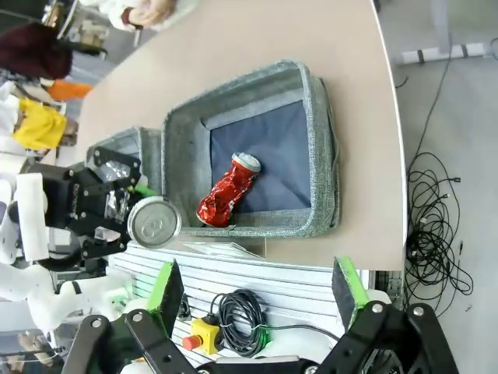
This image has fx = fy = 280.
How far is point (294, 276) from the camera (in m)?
0.560
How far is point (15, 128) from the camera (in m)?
1.846
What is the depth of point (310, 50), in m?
0.412
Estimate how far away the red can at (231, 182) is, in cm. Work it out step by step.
Real span ≈ 12.6 cm
Edge pixels: (208, 224), (248, 155)
Span in pixels = sqrt((248 - 208)^2 + (224 - 155)^2) = 80 px
Depth = focal length * real span / span in pixels = 280 * 12.6 / 80 = 44.1 cm
